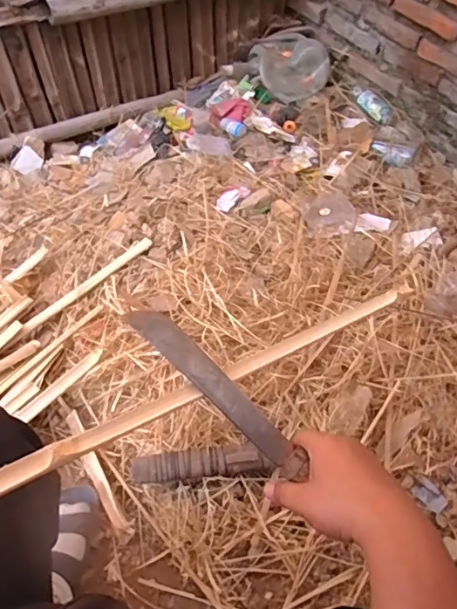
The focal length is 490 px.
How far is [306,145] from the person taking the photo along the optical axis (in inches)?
52.24

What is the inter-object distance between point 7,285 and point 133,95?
0.730 meters

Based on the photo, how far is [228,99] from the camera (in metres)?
1.446

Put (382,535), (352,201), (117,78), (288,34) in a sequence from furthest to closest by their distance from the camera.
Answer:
(288,34) → (117,78) → (352,201) → (382,535)

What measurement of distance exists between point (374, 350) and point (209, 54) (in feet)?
3.555

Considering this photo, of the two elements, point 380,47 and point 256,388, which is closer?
point 256,388

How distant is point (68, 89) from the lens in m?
1.302

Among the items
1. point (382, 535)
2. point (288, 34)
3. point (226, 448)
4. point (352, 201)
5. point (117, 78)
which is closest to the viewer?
point (382, 535)

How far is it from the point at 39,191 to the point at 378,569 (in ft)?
3.788

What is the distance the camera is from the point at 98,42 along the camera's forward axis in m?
1.268

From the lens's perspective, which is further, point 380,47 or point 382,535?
point 380,47

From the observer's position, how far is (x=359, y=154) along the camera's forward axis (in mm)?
1303

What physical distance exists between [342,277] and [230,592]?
2.032ft

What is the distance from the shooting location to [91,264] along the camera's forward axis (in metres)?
1.084

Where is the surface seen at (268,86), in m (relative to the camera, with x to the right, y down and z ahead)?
(0.118, -0.649, 1.456)

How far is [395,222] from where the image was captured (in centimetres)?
115.8

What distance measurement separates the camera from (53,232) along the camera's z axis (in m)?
1.136

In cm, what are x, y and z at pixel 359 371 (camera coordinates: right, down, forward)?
(23.9, 12.1, 88.7)

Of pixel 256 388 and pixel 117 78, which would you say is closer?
pixel 256 388

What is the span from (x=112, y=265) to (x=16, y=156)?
1.464 feet

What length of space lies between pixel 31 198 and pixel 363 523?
1114 mm

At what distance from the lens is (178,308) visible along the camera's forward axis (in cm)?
97.7

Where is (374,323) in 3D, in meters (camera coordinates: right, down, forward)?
(0.285, 0.037, 0.951)
